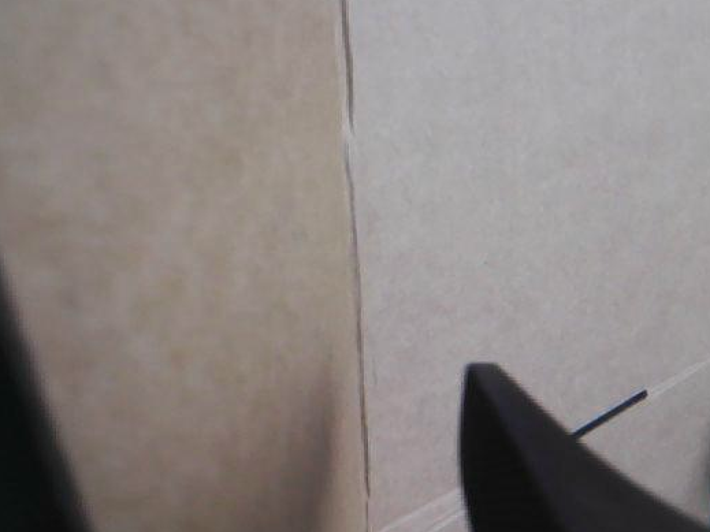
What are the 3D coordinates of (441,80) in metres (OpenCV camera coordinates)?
(0.020, -0.044, 0.157)

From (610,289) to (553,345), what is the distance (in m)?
0.03

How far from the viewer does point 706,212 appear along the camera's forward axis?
237 mm

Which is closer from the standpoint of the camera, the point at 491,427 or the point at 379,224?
the point at 491,427

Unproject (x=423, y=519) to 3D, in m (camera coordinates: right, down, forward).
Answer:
(0.020, 0.073, 0.199)

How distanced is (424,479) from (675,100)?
13.7 cm

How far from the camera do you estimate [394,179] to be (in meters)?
0.16

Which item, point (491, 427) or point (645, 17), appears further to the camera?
point (645, 17)

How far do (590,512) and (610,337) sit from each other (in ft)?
0.54

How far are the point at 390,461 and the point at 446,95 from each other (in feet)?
0.32

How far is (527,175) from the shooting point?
18.3 centimetres

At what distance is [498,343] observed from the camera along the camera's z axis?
0.20 metres

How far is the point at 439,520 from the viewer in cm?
20.4

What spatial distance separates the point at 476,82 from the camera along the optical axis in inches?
6.43

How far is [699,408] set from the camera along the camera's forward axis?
27.4 centimetres

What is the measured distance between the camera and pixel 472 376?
11.2cm

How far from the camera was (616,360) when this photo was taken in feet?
0.76

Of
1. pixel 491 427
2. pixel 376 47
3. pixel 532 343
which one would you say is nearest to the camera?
pixel 491 427

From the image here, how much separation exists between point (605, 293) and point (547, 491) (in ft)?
0.50

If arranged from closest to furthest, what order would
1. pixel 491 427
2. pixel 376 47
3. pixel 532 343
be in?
pixel 491 427 → pixel 376 47 → pixel 532 343

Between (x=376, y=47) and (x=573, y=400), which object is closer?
(x=376, y=47)

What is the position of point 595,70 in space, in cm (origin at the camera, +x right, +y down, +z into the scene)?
(6.6, -5.4, 18.6)
